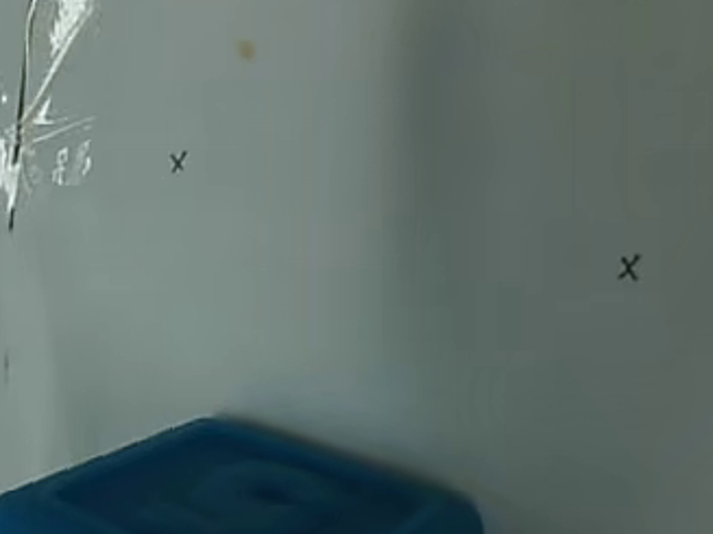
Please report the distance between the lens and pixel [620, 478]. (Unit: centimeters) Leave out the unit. 14.9
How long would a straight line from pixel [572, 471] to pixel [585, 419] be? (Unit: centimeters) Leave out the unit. 0.9
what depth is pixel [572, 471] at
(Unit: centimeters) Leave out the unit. 15.2
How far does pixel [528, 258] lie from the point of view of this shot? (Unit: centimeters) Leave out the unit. 15.2
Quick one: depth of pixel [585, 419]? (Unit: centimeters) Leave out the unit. 15.1
